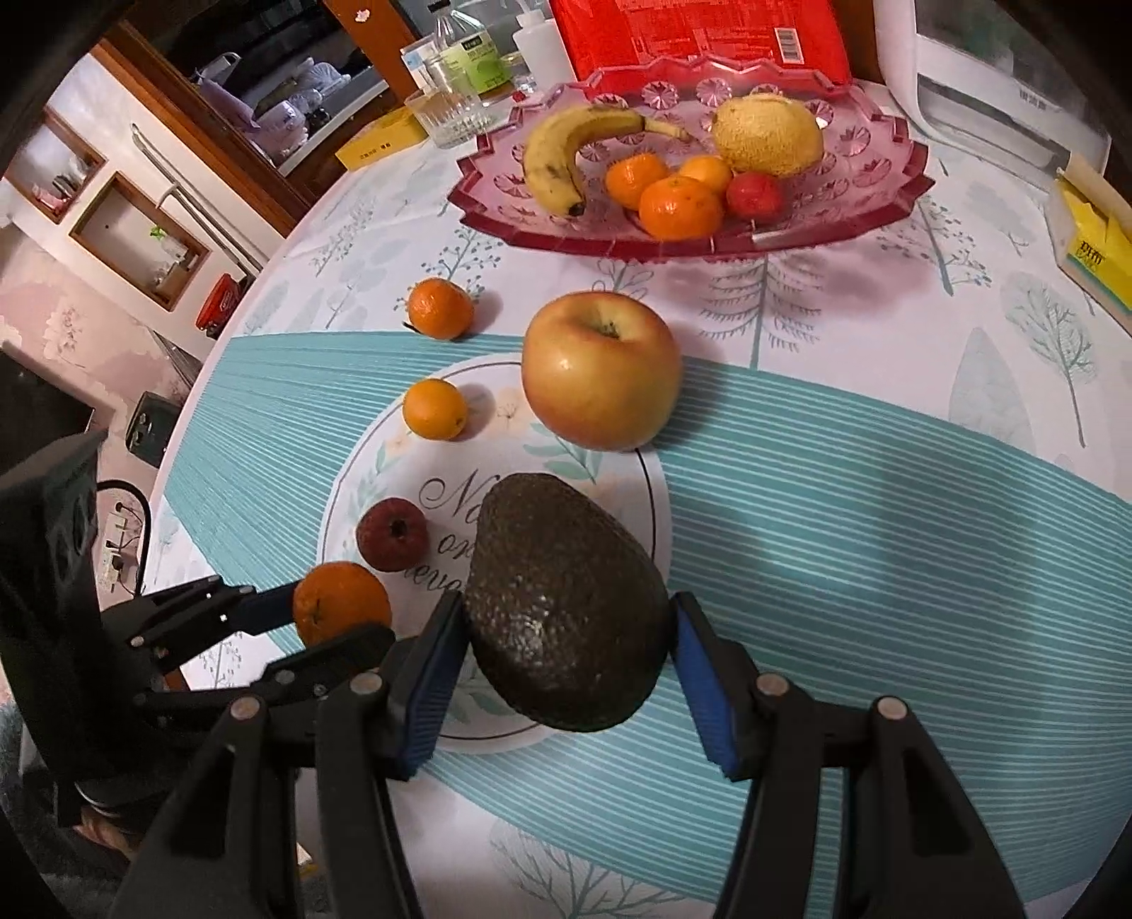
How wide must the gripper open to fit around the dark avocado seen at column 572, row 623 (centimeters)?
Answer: Best guess: 5.5 centimeters.
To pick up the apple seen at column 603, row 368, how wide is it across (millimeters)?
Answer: Something like 60 millimeters.
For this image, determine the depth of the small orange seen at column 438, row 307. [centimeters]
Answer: Roughly 22.0 centimeters.
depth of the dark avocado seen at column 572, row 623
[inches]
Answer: It's roughly 3.7 inches from the lens.
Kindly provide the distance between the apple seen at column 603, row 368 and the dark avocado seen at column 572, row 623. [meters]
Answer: About 0.084 meters.
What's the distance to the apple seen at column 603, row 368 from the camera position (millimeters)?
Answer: Estimated at 139 millimeters.
